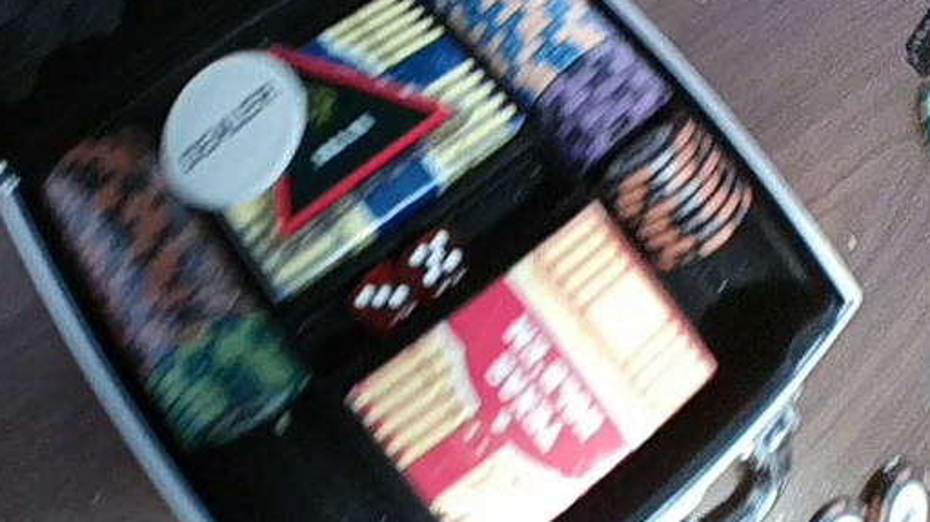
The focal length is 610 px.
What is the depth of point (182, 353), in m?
0.150
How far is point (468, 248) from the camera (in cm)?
19.3
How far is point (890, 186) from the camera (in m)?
0.203
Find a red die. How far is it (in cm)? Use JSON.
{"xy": [432, 262], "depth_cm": 17.9}
